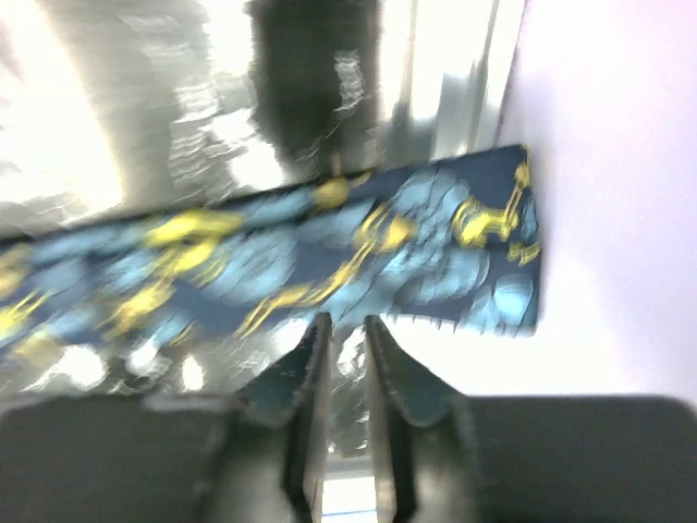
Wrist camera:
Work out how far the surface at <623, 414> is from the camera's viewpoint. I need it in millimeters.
33 mm
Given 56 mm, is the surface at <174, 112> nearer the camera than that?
No
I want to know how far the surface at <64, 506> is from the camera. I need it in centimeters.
2.9 cm
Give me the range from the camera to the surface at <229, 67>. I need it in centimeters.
12.8 cm
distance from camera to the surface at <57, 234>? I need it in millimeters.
161 mm
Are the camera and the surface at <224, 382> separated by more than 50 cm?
No
